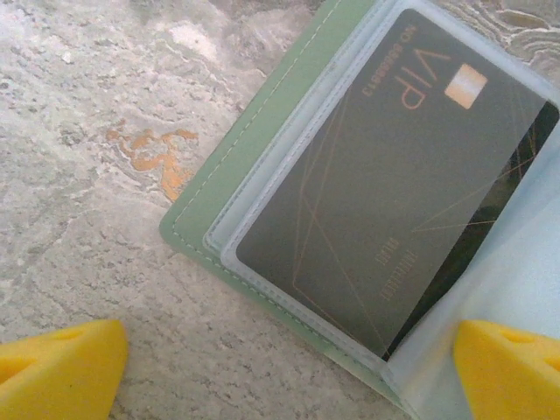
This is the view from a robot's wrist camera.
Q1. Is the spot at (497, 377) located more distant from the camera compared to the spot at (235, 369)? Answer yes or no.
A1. no

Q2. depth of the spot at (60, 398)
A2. about 0.069m

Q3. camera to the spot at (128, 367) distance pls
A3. about 0.096m

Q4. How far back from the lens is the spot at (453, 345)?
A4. about 0.093m

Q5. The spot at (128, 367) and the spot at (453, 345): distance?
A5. about 0.091m

